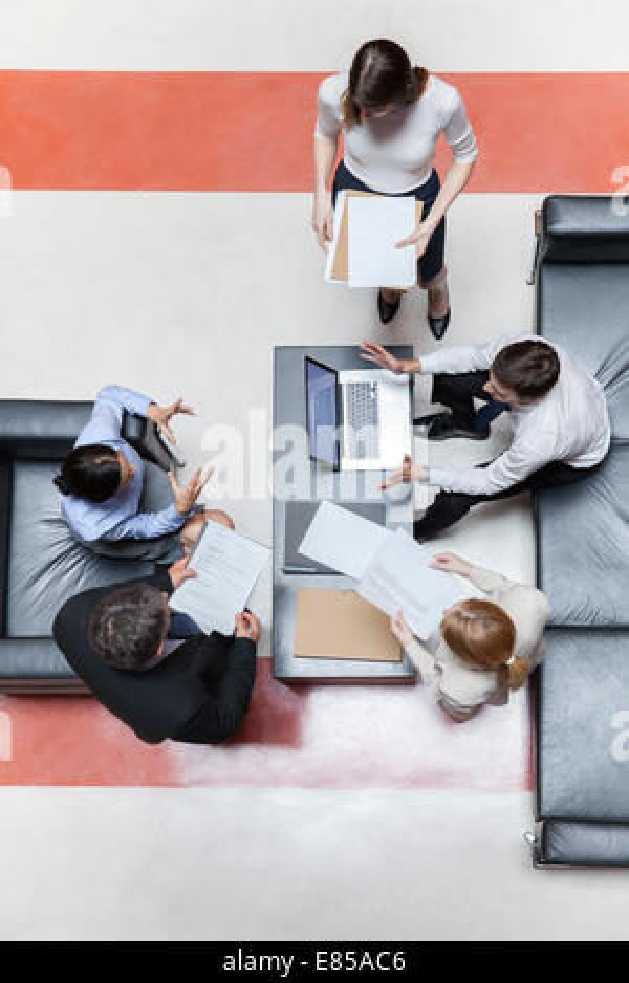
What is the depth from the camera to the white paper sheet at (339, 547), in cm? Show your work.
Edges: (310, 523), (376, 557)
Actual size across the line of sight ≈ 26.6 cm
Size in pixels = sqrt((376 - 310)^2 + (557 - 523)^2) = 74 px
Focal length ≈ 810 px
Depth = focal length * actual size / size in pixels = 810 * 26.6 / 74 = 291.2 cm
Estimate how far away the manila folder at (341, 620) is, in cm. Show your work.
Edges: (293, 644), (402, 651)
Actual size across the line of sight ≈ 38.5 cm
Size in pixels = sqrt((402 - 293)^2 + (651 - 644)^2) = 109 px
Depth = focal length * actual size / size in pixels = 810 * 38.5 / 109 = 286.1 cm
